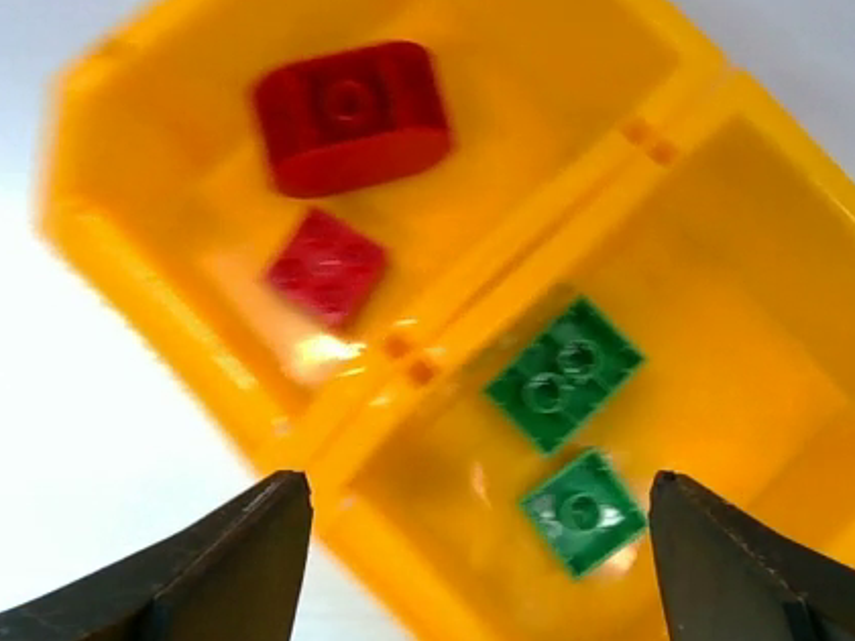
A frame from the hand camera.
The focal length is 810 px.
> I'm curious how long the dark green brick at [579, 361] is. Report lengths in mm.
45
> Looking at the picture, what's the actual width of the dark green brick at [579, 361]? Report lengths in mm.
30
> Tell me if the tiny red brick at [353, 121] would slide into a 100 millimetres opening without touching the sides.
yes
